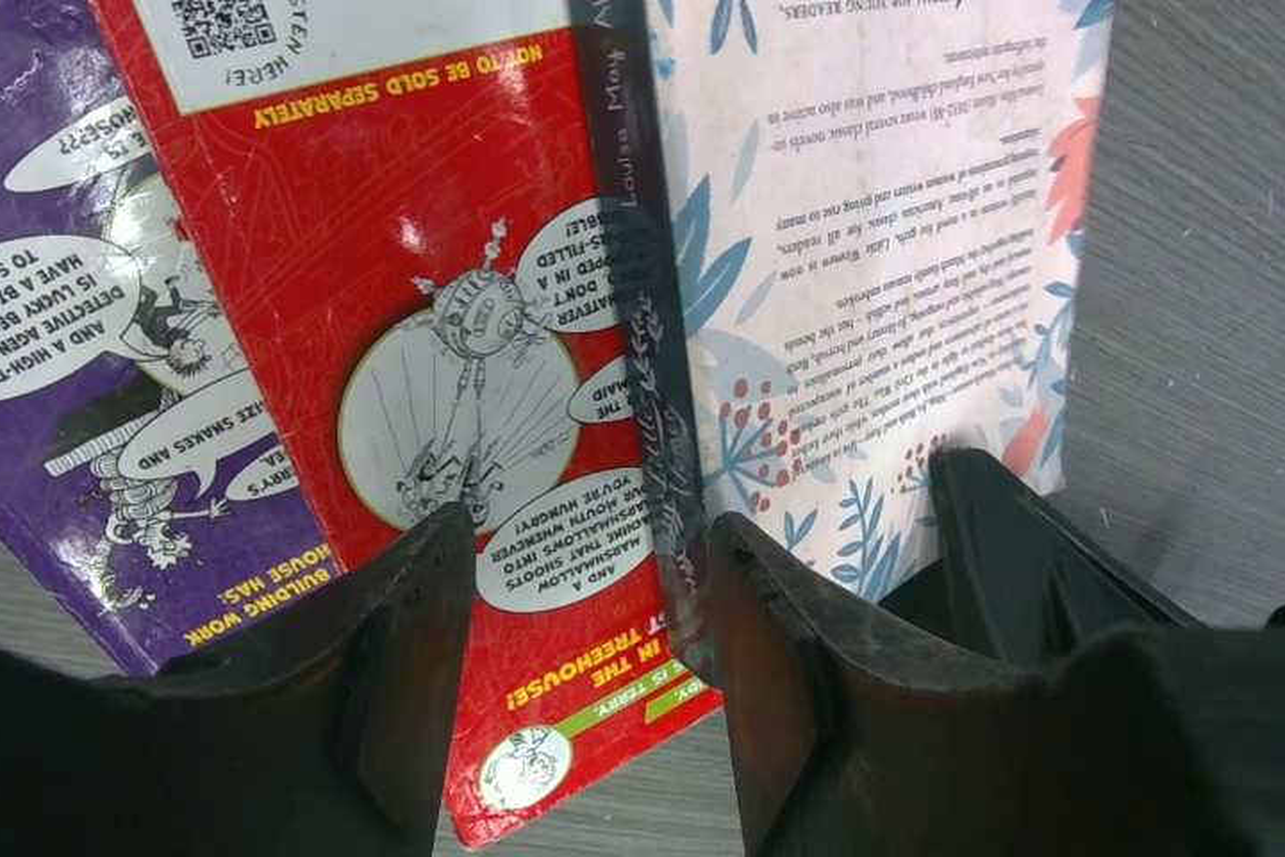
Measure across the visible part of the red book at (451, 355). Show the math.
True size ≈ 6.5 cm
Edge pixels: (279, 426), (611, 290)
Apparent size = √((611 - 279)² + (426 - 290)²) = 359 px
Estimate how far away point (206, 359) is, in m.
0.150
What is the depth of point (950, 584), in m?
0.184
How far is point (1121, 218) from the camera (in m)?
0.232
